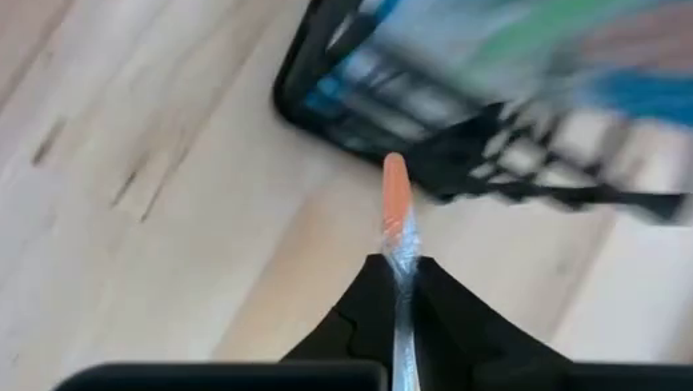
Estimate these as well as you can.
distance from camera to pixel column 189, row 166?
Its depth is about 15.2cm.
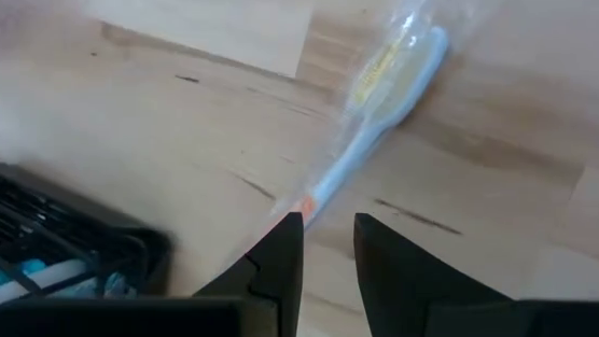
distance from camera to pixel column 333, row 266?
Its depth is about 12.9cm.
